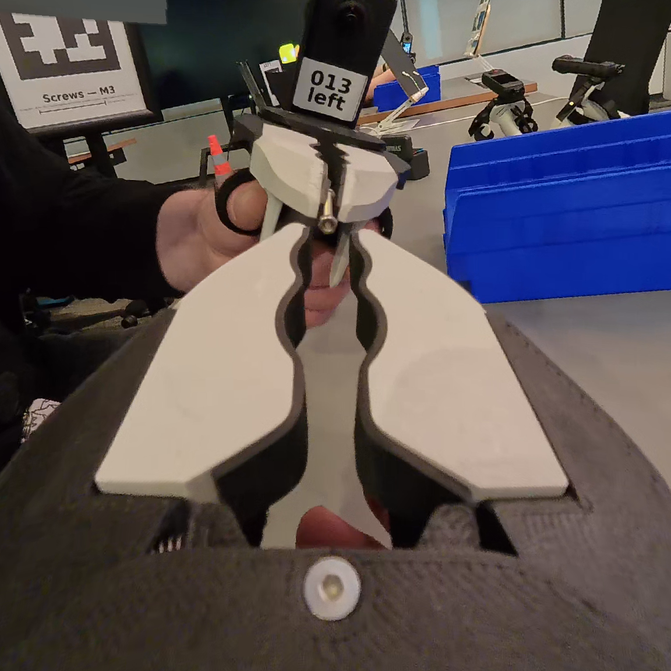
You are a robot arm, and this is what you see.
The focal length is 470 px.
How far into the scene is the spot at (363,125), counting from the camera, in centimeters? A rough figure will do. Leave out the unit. 185
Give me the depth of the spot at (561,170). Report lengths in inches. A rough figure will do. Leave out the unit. 20
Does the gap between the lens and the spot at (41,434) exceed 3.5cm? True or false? True.
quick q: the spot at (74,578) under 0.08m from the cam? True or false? True.
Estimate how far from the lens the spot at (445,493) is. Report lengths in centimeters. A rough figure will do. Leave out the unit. 7
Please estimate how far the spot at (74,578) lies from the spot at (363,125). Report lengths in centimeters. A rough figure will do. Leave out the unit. 203
